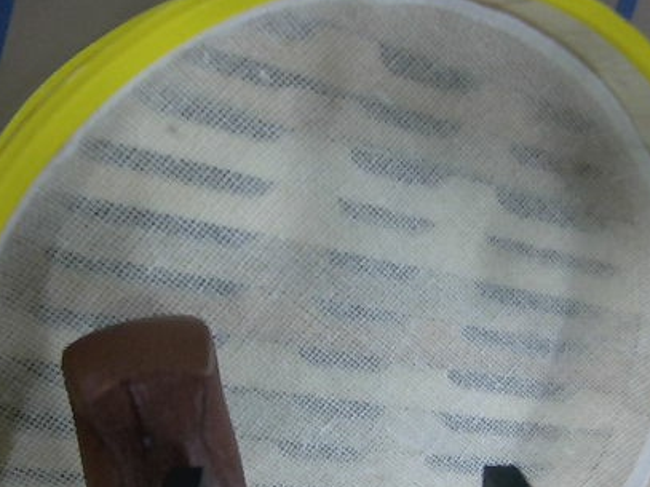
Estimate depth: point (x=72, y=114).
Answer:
5.5 inches
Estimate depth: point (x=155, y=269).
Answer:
7.2 inches
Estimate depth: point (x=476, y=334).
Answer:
8.9 inches
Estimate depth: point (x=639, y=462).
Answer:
9.5 inches
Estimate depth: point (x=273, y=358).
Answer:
7.9 inches
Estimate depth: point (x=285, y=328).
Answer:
7.9 inches
